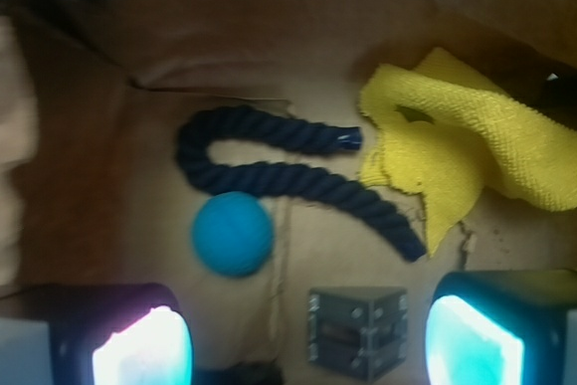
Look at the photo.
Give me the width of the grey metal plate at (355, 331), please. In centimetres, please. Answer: It's about 6.6cm across.
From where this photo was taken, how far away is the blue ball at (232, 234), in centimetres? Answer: 19.0cm or so.
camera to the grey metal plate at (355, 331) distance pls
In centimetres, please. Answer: 19.5cm from the camera.
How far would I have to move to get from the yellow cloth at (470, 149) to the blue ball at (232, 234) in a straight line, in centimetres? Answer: Around 15.6cm.
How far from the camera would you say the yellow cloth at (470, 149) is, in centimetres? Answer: Its depth is about 20.4cm.
